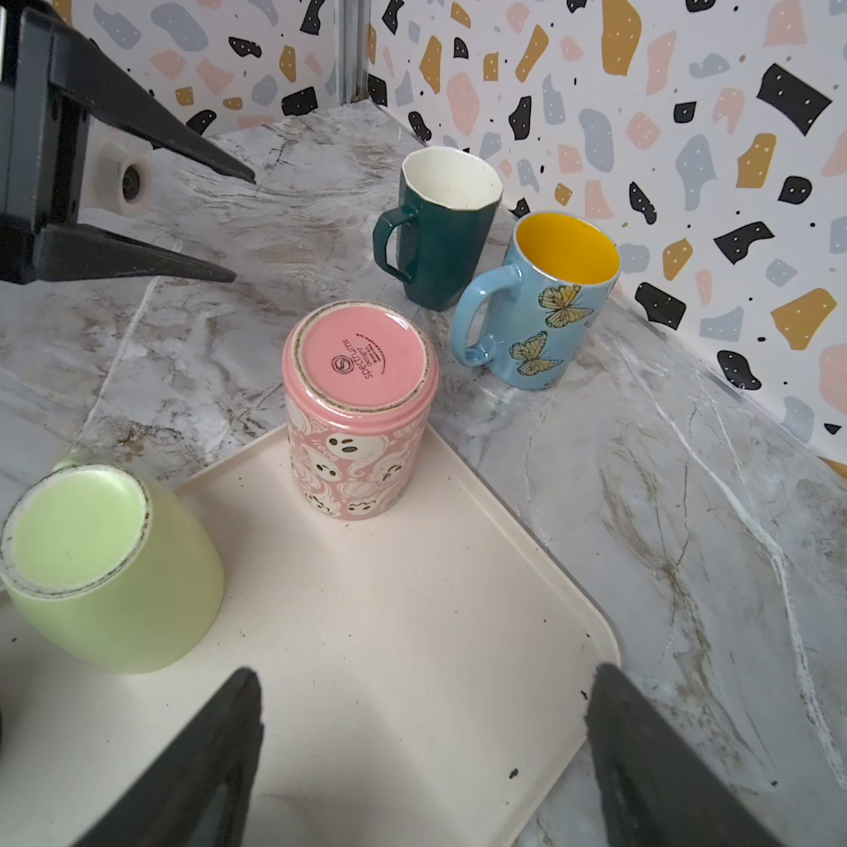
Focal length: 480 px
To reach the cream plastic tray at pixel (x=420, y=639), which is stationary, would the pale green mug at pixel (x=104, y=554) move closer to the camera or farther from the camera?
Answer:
Farther.
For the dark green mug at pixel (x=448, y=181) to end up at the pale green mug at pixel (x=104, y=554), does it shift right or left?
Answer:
Left.
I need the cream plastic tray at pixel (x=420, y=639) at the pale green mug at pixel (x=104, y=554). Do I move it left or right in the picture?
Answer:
Left.
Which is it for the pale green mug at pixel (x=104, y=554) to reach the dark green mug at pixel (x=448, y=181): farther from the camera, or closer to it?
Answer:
Farther.
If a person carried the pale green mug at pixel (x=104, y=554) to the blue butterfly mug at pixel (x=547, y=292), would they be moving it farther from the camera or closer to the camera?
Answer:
Farther.
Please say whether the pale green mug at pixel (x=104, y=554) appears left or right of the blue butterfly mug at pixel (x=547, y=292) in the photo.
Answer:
Left.
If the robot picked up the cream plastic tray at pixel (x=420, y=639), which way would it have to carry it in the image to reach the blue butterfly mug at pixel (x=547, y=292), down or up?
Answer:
Up.
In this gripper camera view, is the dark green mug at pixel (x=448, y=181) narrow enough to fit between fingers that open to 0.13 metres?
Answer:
Yep.
